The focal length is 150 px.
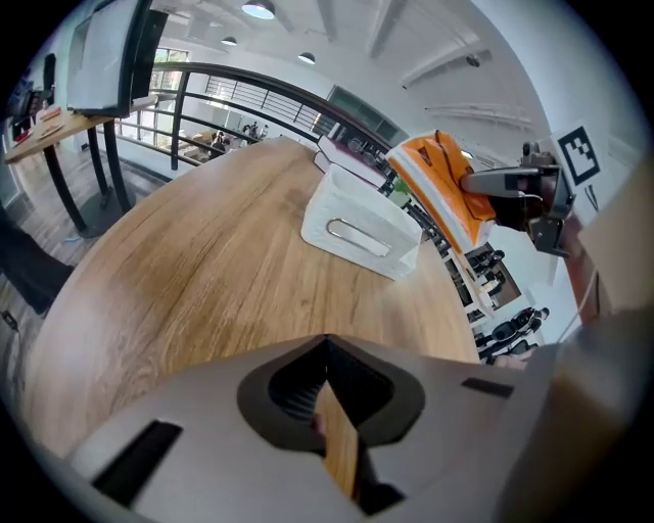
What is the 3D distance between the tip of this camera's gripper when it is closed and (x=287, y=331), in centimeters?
7.6

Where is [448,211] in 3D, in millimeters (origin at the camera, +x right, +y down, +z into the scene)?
(150, -60, 158)

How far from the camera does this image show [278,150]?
1.433 ft

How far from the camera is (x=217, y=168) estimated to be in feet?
0.804

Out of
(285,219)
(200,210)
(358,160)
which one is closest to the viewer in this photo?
(200,210)

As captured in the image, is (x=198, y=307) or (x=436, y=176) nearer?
(x=198, y=307)

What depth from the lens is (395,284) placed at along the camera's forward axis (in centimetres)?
32.9

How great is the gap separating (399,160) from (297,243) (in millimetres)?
184

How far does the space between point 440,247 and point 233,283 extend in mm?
1668

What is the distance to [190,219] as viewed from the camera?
165 mm

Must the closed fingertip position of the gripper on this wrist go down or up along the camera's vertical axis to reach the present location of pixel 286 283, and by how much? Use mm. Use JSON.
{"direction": "up", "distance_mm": 24}

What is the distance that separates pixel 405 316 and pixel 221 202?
0.391 meters

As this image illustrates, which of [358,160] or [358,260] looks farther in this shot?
[358,160]

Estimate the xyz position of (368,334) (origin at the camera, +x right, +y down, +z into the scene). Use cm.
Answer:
(6.2, 11.1, 21.2)

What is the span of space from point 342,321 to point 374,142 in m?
0.980

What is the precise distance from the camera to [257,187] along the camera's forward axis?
0.891 ft

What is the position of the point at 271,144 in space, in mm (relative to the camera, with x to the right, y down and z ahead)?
(-192, -402, 442)

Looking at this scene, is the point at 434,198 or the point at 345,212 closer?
the point at 434,198

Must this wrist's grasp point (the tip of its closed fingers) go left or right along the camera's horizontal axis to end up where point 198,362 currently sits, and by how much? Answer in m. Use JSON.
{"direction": "left", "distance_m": 0.122}

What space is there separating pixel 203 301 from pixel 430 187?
11.04 inches

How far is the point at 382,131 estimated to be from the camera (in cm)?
435.5

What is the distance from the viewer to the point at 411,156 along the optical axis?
145mm

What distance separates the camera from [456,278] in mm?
2917

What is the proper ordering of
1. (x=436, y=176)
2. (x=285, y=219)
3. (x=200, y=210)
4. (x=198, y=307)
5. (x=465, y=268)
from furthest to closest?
(x=465, y=268) > (x=285, y=219) > (x=200, y=210) > (x=436, y=176) > (x=198, y=307)

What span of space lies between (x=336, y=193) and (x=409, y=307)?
0.279 meters

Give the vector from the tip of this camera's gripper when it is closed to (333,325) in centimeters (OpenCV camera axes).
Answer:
(0.1, 3.2, 8.3)

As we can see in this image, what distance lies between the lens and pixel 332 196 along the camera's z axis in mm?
194
